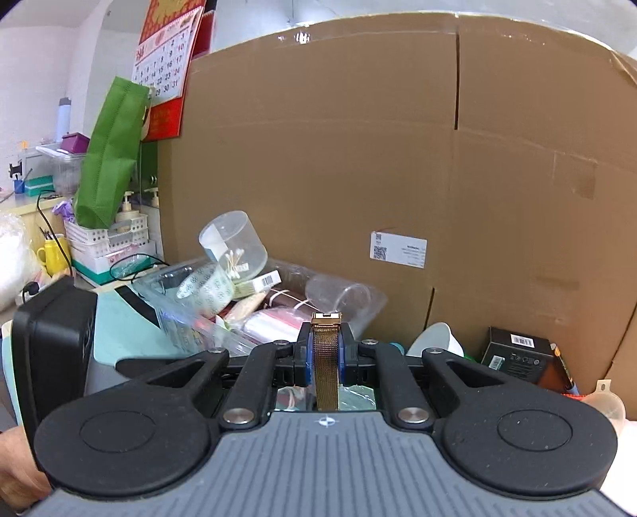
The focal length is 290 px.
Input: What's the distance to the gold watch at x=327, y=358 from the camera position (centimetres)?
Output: 11.9 centimetres.
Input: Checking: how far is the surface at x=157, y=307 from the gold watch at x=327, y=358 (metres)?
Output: 0.360 metres.
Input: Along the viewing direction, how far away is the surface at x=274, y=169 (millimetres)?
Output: 459 millimetres.
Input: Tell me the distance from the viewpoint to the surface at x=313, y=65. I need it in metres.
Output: 0.377 metres.
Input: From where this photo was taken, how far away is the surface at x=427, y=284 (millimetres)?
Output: 389 millimetres.
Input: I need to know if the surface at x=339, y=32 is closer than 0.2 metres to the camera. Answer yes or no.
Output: No.
